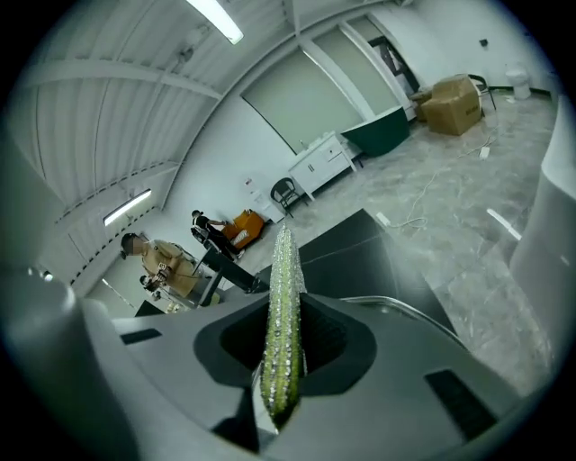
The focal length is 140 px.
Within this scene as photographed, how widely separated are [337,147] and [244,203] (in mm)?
2444

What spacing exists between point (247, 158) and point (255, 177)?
45.0 centimetres

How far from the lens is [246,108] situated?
85.82 inches

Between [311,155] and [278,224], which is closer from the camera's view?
[311,155]

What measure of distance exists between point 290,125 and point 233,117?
1.212m

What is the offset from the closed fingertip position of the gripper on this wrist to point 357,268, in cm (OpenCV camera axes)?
(12.9, 2.0, 10.9)

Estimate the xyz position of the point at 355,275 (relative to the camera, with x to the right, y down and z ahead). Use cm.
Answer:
(11.4, 8.4, 20.9)

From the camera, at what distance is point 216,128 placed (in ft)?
7.796

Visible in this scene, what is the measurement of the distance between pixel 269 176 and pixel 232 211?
1380 mm

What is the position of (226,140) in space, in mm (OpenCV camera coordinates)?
(-1344, -1897, 2522)

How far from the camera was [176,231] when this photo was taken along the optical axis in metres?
3.726

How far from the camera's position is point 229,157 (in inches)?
107.10

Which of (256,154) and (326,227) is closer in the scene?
(326,227)

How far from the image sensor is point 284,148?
258.9 centimetres

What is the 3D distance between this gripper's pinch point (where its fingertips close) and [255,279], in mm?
350

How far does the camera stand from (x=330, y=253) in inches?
11.35

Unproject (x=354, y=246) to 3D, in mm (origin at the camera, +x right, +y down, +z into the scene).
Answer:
(133, 39, 255)

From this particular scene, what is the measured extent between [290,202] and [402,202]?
7.696 feet

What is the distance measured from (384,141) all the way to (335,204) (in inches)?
55.34

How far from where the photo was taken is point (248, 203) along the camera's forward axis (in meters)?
3.311

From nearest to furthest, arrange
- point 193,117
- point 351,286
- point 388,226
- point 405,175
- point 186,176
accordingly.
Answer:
1. point 351,286
2. point 388,226
3. point 405,175
4. point 193,117
5. point 186,176

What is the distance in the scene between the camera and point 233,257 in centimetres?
336.0

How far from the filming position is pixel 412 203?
38.23 inches

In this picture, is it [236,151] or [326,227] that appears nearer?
[326,227]

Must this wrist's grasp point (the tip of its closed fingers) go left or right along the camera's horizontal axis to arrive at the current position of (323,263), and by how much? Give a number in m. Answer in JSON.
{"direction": "right", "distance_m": 0.084}

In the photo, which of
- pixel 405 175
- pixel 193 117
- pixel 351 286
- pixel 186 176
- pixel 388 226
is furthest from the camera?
pixel 186 176

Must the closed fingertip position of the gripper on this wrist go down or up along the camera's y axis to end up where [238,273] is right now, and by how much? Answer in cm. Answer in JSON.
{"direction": "down", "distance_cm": 9.0}
